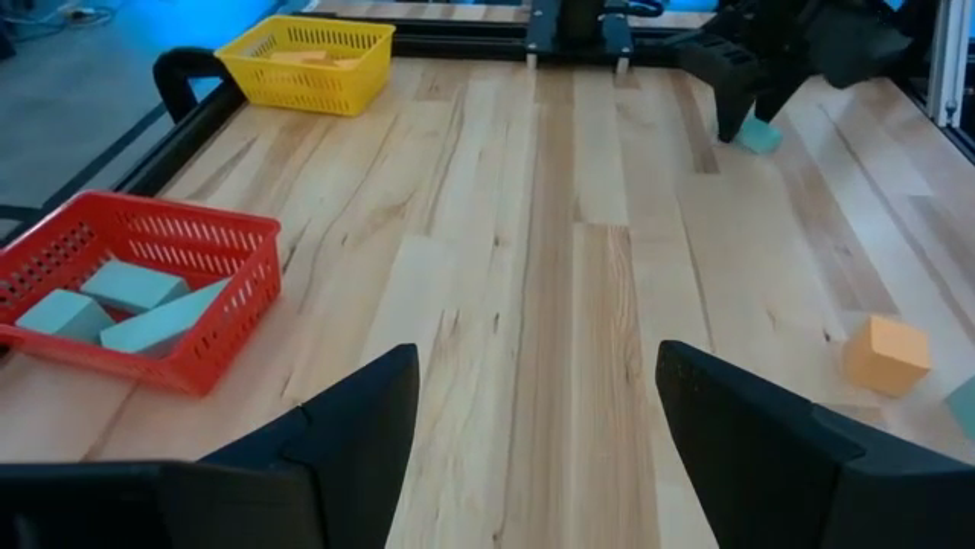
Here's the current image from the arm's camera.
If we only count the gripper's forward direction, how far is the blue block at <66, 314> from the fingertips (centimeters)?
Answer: I'd say 16.8 cm.
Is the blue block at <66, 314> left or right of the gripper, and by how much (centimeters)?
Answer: Estimate: 26.4 cm left.
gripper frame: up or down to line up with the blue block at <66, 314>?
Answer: The gripper should go down.
